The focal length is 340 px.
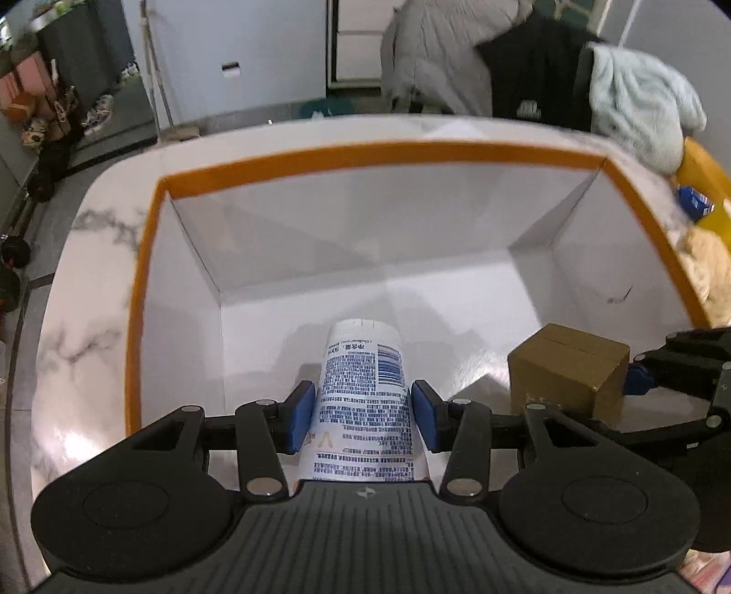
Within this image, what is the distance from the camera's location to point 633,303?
178 millimetres

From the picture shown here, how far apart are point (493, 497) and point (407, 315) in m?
0.168

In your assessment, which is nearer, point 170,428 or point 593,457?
point 593,457

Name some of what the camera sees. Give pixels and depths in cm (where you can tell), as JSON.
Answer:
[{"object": "pale blue towel", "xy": [640, 105]}, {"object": "grey coat", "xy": [439, 60], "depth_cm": 63.1}, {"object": "yellow container", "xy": [704, 183]}, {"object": "carton", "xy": [569, 370]}, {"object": "orange box", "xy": [379, 153], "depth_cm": 16.1}, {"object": "white tube", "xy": [363, 393], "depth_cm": 12.5}]

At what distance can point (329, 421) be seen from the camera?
4.68 inches

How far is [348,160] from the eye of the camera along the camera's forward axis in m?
0.160

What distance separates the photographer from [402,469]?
108 millimetres

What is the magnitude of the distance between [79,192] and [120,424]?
1666mm

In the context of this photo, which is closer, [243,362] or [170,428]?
[170,428]

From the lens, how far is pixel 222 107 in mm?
1429

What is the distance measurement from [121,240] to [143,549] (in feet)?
0.965

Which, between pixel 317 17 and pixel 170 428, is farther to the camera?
pixel 317 17

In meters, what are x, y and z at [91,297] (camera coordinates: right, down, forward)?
(-0.228, -0.007, 0.220)

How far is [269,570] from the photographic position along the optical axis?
39 millimetres

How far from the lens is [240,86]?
1360 mm

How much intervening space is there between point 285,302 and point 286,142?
0.579ft

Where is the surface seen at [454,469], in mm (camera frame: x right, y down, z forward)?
(20, 36, 66)

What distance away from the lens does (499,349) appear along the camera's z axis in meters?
0.216
